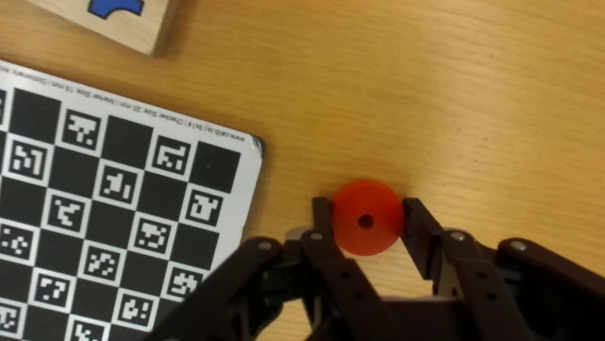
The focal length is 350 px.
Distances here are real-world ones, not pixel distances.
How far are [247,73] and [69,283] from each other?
135 mm

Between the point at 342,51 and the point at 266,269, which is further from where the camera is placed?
the point at 342,51

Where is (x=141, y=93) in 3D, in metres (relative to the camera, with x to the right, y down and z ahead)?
(-0.073, -0.036, 0.155)

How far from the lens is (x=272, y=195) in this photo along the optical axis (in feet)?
0.556

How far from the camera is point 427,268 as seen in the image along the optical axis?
5.44 inches

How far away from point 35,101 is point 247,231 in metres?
0.110

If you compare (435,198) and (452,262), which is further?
(435,198)

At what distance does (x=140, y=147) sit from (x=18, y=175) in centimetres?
5.7

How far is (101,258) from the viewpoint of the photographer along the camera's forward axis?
0.169 metres

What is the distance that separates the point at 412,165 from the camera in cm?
16.6

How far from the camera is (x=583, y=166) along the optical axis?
16.7 cm

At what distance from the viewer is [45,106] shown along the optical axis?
0.152 metres

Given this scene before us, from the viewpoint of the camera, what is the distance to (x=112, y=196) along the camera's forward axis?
16.2 centimetres

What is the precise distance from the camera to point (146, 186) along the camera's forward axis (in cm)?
16.1

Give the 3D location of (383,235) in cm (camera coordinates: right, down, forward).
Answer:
(3.7, 2.9, 16.3)

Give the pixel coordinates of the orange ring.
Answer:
[367,201]

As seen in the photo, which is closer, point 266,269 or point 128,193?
point 266,269

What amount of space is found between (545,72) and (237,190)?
149 mm
